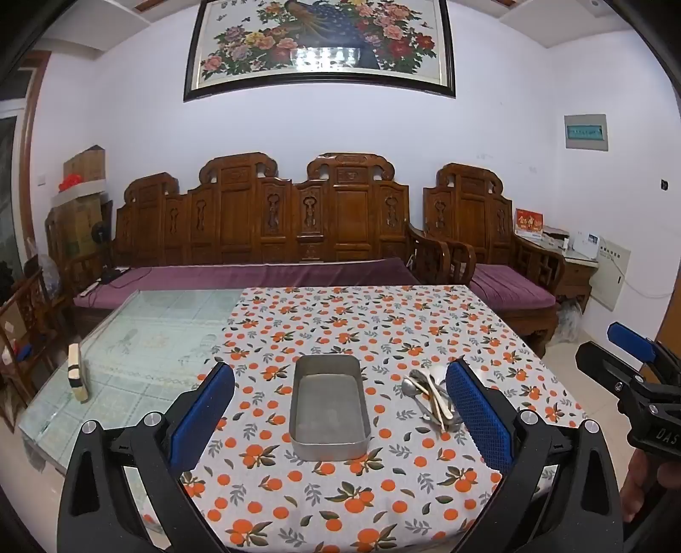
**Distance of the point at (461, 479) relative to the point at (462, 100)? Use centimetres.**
197.4 centimetres

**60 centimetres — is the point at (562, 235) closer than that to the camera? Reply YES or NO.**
NO

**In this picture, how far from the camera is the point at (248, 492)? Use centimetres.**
27.9 centimetres

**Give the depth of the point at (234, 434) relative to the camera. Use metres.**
0.377 metres

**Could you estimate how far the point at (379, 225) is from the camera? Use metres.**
1.532 metres

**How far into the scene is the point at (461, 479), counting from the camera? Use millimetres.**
294 millimetres

